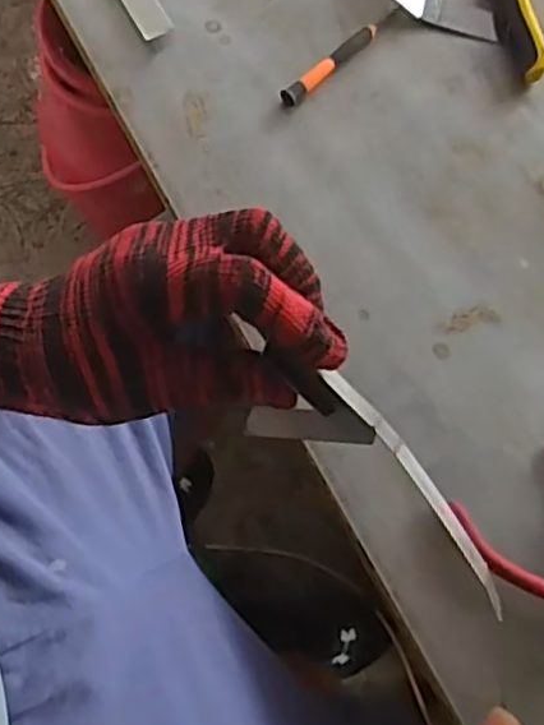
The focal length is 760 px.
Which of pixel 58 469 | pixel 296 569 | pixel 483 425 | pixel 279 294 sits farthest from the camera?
pixel 296 569

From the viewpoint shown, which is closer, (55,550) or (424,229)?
(55,550)

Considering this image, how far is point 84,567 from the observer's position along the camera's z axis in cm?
47.2

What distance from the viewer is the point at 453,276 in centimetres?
57.2

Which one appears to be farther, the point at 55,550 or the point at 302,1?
the point at 302,1

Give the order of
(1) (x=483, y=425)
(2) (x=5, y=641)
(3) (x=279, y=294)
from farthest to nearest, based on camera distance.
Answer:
(1) (x=483, y=425) → (2) (x=5, y=641) → (3) (x=279, y=294)

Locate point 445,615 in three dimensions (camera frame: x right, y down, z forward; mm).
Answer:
(113, 166, 545)

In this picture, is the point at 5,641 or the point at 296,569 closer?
the point at 5,641

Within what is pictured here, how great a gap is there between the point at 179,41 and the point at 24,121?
87.9cm

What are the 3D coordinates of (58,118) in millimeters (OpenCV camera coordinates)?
(-266, -304, 902)

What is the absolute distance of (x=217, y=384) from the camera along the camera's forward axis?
1.030 ft

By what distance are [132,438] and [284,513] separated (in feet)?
2.496

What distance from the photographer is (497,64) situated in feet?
1.987

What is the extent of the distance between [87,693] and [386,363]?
28.4 centimetres

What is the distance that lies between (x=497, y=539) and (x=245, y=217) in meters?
0.340

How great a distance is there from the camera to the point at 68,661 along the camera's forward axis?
442mm

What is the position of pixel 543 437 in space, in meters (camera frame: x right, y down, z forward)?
(0.186, 0.049, 0.557)

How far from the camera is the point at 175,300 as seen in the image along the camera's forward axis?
0.293 meters

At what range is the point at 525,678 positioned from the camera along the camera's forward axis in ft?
1.821

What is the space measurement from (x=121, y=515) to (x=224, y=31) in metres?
0.385

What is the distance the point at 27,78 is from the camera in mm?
1376

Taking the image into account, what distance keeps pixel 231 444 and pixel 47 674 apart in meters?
0.869

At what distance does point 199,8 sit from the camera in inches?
23.53
